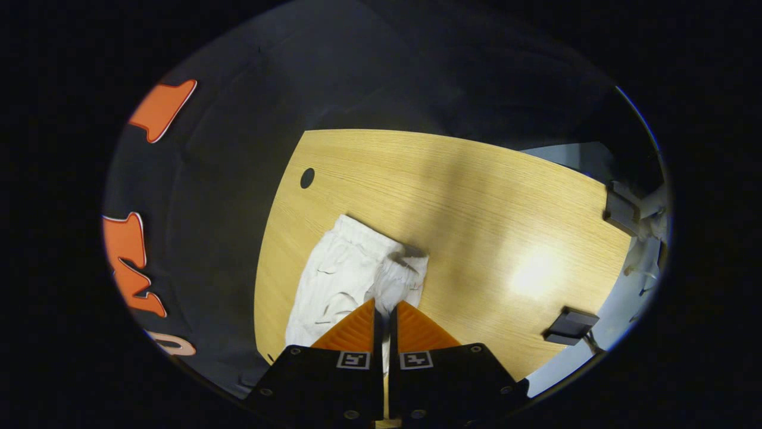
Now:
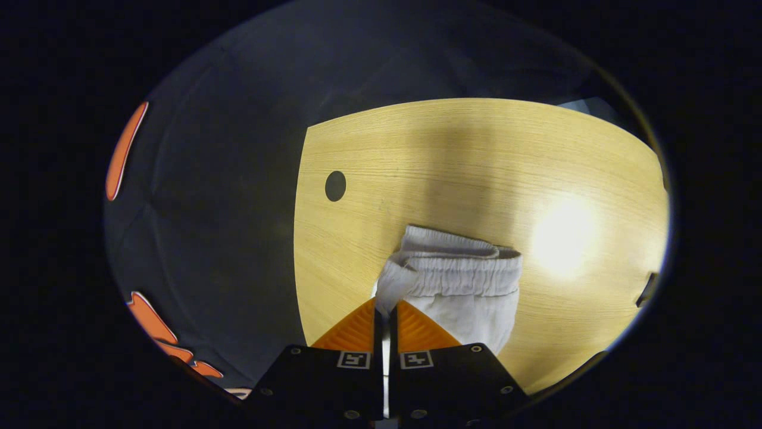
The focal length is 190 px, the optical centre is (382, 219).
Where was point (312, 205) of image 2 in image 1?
[290, 189]
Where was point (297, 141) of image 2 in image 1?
[294, 139]
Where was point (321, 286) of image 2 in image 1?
[277, 252]
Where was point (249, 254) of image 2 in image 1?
[233, 213]
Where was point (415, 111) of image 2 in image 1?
[372, 133]
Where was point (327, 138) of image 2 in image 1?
[314, 141]
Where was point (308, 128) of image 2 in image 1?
[305, 132]
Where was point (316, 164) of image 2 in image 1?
[301, 159]
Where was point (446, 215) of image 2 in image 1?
[363, 207]
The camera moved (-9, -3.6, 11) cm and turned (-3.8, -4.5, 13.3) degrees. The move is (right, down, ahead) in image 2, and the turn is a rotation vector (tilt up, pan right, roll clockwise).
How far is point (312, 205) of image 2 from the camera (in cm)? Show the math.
Match in image 1: (290, 189)
Lens distortion: too large to triangulate
Depth by eye ≈ 37.9 cm
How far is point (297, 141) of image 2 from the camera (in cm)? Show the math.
Match in image 1: (294, 139)
Lens distortion: too large to triangulate
Depth by eye ≈ 38.8 cm
